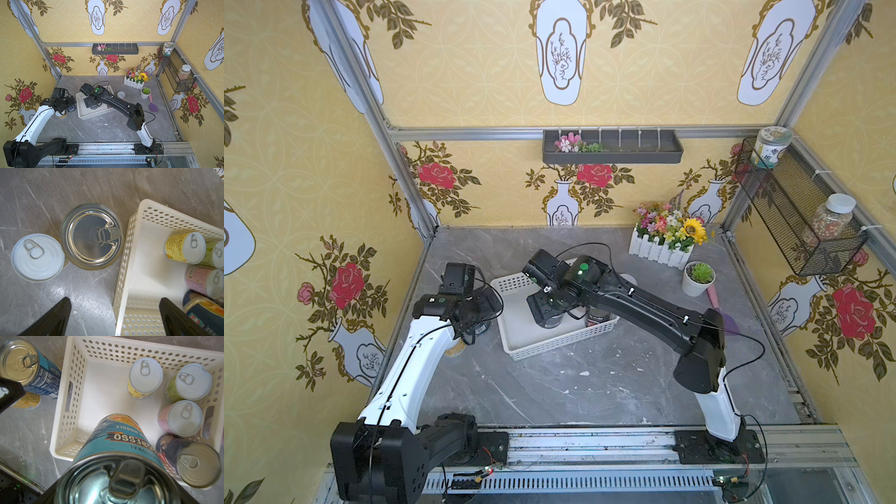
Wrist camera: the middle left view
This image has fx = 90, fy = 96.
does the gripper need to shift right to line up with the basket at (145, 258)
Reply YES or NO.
YES
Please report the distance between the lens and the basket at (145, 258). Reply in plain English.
10.7 in.
